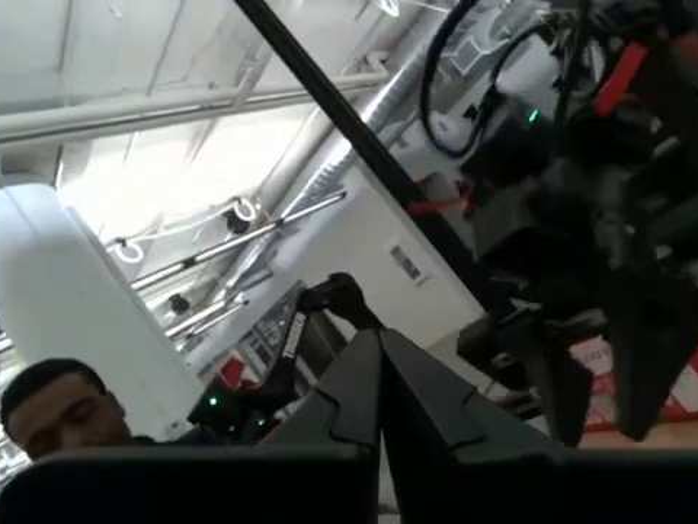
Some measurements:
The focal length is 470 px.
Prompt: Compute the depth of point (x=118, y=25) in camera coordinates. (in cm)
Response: I'd say 217.2 centimeters.

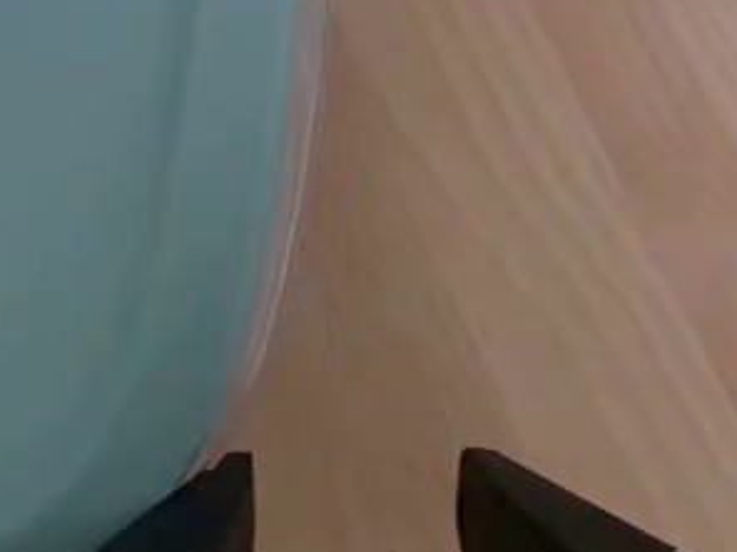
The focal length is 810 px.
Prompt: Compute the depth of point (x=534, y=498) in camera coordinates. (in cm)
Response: I'd say 8.9 centimeters.

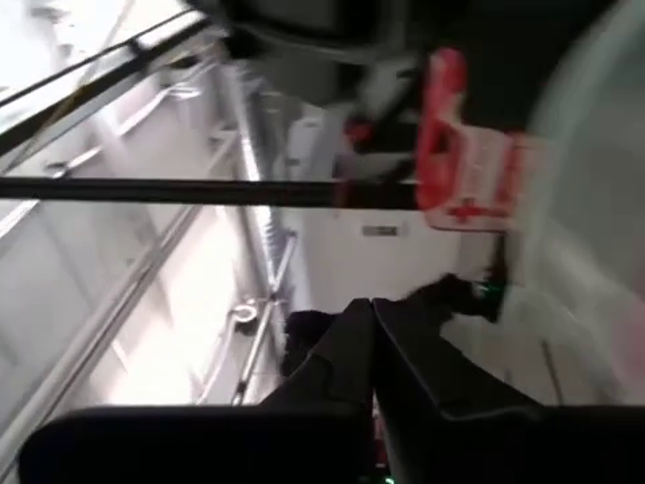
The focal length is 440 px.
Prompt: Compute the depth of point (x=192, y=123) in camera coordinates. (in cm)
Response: I'd say 362.1 centimeters.

